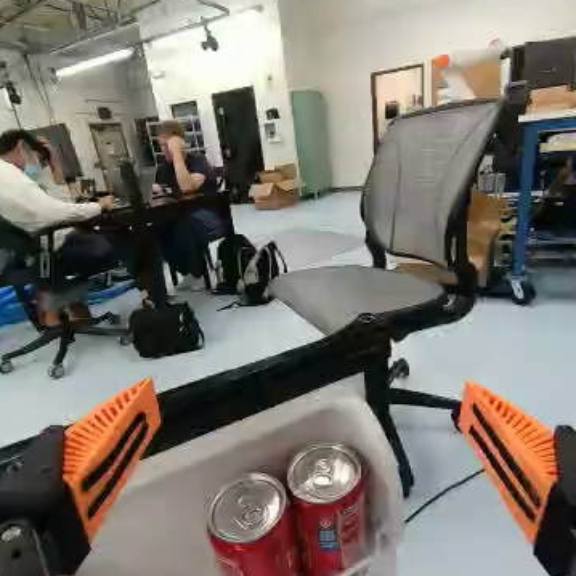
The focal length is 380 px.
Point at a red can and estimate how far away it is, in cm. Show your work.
Pixel: (252, 533)
Endpoints: (217, 562), (294, 538)
Span in the image = sqrt((294 - 217)**2 + (562 - 538)**2) = 81 px
Real span ~ 5.1 cm
Distance = focal length * real span / span in the image = 380 * 5.1 / 81 = 23.9 cm
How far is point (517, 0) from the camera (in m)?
5.143
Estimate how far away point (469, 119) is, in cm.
104.8
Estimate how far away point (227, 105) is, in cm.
668.5
